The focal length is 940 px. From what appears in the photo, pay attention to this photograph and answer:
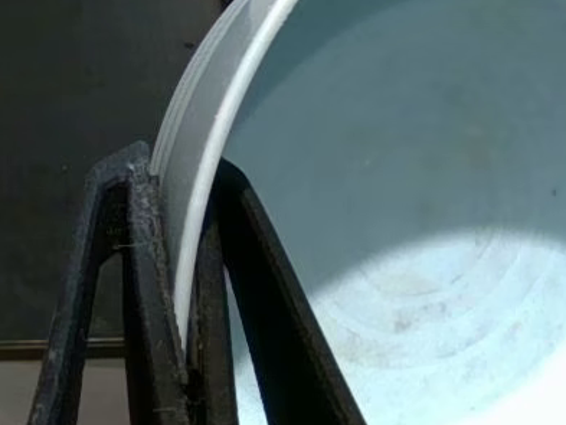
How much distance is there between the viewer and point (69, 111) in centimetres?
49.9

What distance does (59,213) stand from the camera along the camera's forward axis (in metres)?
0.45

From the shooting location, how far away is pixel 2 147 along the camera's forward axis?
0.47 m

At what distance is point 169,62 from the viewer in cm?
54.2

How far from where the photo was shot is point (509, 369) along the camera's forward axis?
0.24m

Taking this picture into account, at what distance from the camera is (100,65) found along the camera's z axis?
52.9 centimetres
